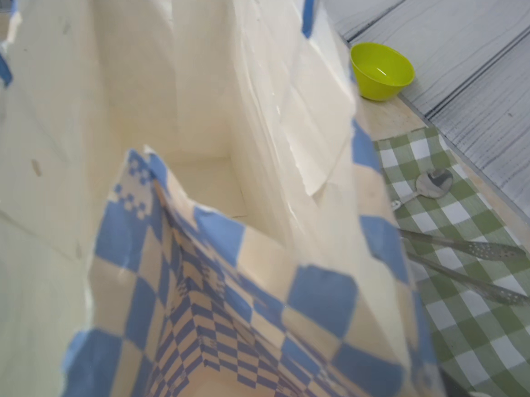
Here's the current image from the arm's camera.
how far ahead of the gripper tips is the green checked cloth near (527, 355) along its axis
Give it in centimetres.
Answer: 12.8 cm
vertical gripper-frame offset to the green checked cloth, in centimetres?
Answer: Down by 20.3 cm
What lateral offset do the fingertips have to make up to be aligned with the green checked cloth, in centimetres?
Answer: Right by 28.5 cm
